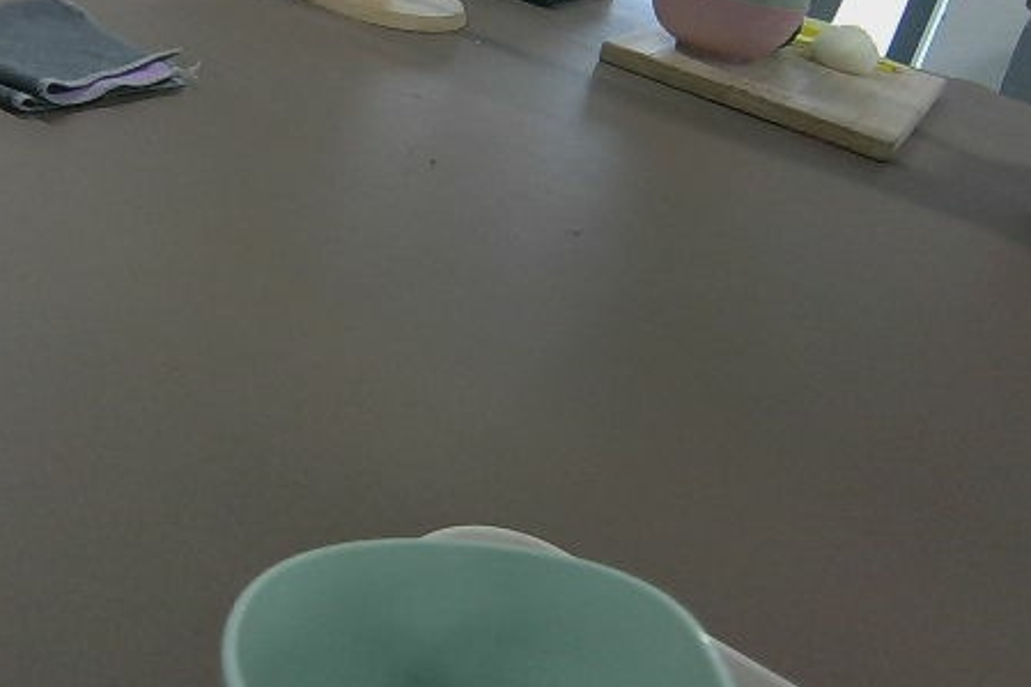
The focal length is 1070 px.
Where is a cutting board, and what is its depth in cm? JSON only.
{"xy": [869, 113], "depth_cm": 84.2}
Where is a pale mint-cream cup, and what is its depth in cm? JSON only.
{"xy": [405, 658], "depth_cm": 17.4}
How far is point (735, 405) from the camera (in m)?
0.424
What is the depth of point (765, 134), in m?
0.785
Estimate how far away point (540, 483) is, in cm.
35.4
